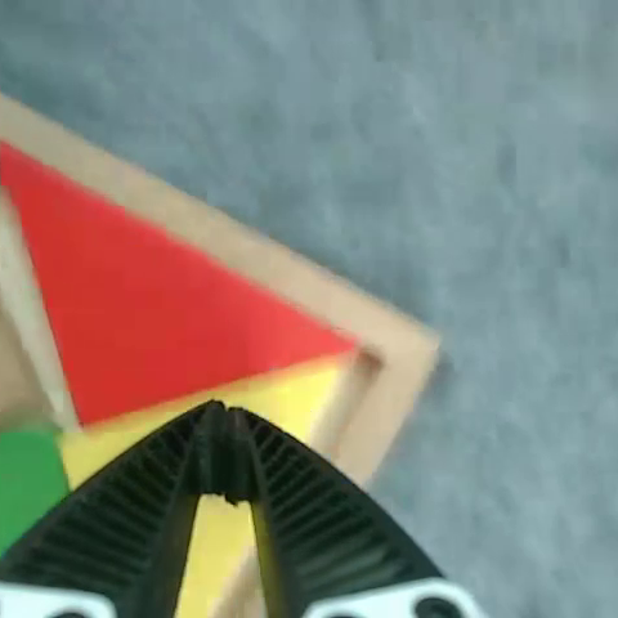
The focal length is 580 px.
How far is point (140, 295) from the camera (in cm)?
13.4
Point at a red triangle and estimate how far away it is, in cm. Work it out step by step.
Location: (155, 325)
Endpoints: (78, 416), (176, 240)
Apparent size = sqrt((176 - 78)^2 + (416 - 240)^2) = 201 px
Real size: about 4.7 cm
Depth = focal length * real size / apparent size = 580 * 4.7 / 201 = 13.6 cm
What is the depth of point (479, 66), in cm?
13.5
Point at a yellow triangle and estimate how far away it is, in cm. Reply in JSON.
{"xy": [290, 395], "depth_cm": 13.4}
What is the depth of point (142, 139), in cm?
14.2
